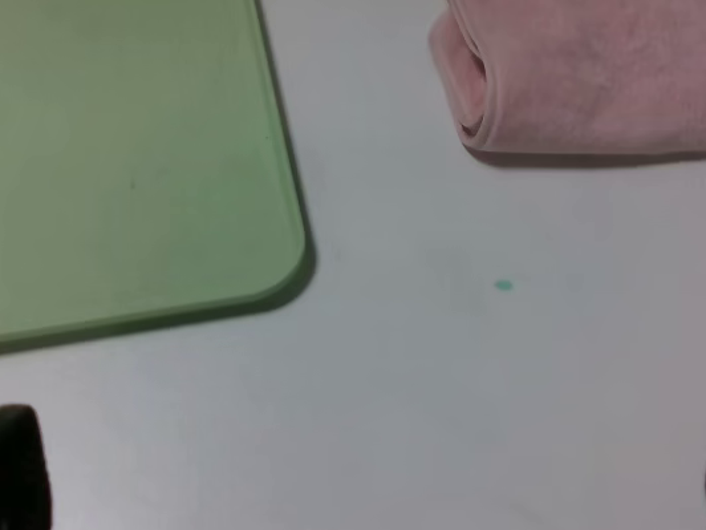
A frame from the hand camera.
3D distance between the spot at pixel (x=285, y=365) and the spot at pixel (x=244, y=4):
0.206 m
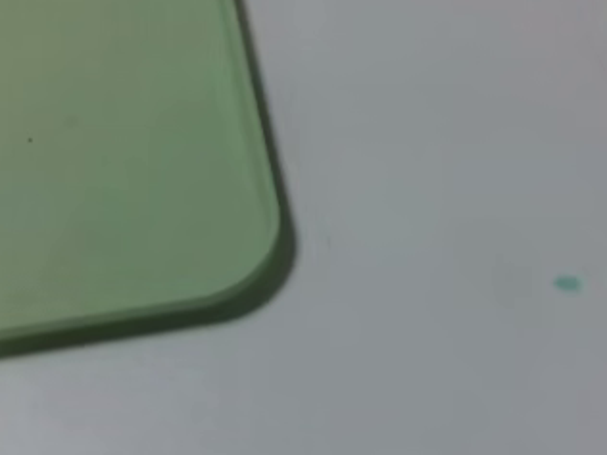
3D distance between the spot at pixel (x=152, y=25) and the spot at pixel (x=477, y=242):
0.134 m
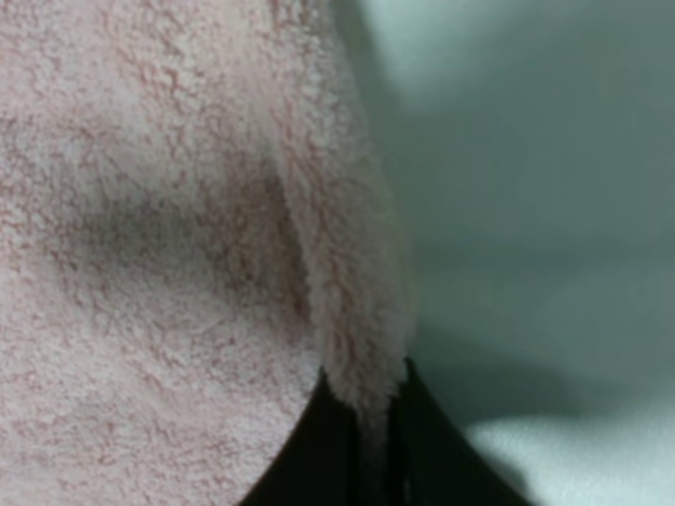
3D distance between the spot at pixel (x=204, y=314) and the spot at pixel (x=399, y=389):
0.037 m
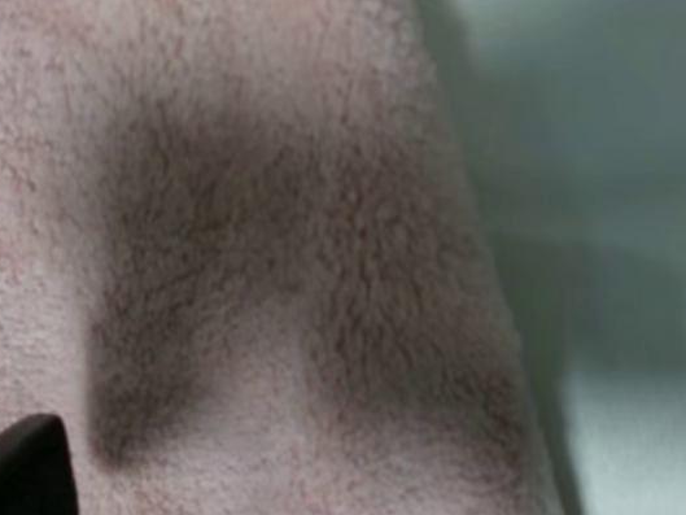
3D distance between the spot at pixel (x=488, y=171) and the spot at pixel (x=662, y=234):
0.027 m
